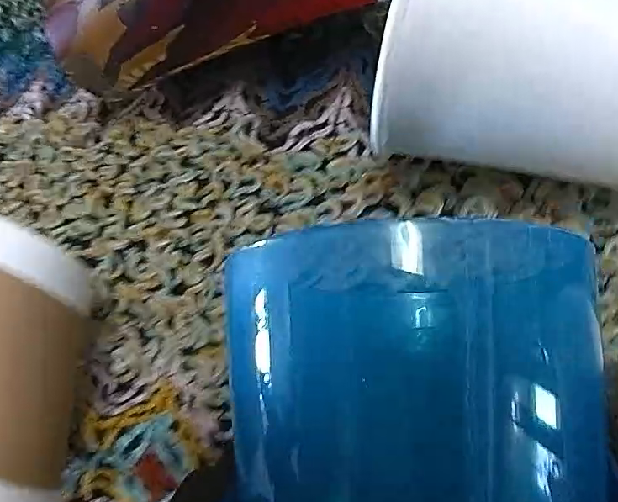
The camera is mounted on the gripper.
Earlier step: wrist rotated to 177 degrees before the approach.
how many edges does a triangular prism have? A triangular prism has 9 edges.
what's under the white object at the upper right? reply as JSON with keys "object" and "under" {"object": "white object", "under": "multicoloured knitted textile"}
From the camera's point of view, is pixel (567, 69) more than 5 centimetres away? Yes.
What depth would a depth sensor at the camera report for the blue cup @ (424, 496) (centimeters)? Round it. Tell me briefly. It's 7 centimetres away.
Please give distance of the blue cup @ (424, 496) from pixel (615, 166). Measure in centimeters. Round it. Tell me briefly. About 9 centimetres apart.
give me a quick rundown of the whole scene A shiny blue cup fills the lower middle of the view, over a multicoloured knitted textile. A plain white cup-like object is at the upper right, and a brown one with a white rim is cut off at the left edge. A shiny red and gold item is partly visible at the top left.
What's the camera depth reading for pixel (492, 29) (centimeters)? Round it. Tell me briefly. Estimated at 10 centimetres.
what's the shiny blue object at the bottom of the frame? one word Cup
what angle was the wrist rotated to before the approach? The wrist was rotated to 177 degrees.
